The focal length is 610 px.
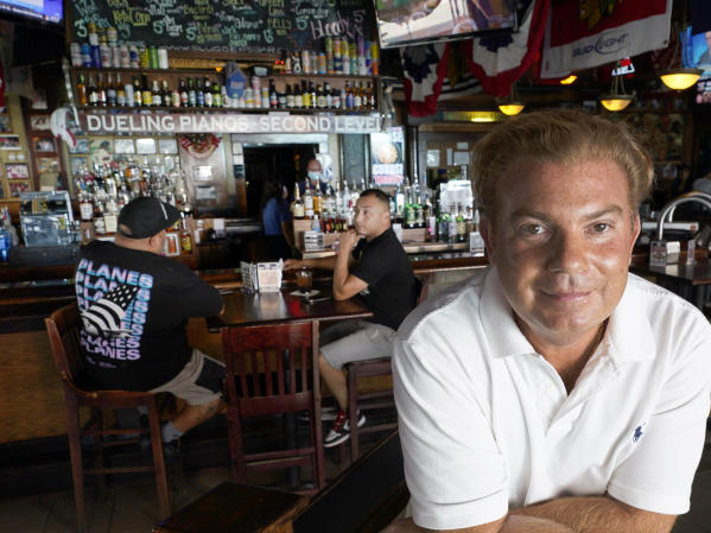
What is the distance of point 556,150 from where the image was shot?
1.11 meters

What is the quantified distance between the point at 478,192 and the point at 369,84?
21.2ft

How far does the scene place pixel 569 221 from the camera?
3.56 feet

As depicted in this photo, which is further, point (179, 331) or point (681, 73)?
point (681, 73)

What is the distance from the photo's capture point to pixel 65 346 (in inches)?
135

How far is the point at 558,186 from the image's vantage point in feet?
3.59

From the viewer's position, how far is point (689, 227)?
22.6 feet

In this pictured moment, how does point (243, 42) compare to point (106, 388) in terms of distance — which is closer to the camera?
point (106, 388)

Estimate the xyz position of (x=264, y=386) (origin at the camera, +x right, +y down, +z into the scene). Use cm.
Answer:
(-57, 80, 411)

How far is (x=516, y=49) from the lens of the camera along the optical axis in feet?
19.5

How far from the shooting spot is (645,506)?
1.04 metres

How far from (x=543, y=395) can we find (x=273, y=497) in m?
0.52

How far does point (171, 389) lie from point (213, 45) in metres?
4.25

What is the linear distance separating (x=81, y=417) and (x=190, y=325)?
84 cm

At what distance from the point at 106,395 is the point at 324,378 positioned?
1.24 metres

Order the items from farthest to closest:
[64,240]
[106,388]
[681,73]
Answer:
[681,73]
[64,240]
[106,388]

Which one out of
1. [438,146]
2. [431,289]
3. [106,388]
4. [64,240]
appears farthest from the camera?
[438,146]

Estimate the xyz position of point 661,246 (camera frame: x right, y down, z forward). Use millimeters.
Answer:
(2457, -162, 4563)

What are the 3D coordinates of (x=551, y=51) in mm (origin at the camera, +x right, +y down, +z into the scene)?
(2179, -2346, 6573)

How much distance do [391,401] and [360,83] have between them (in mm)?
4614

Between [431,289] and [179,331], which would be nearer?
[179,331]

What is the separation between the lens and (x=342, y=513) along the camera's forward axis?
1.22 metres

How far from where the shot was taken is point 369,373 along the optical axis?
358 cm
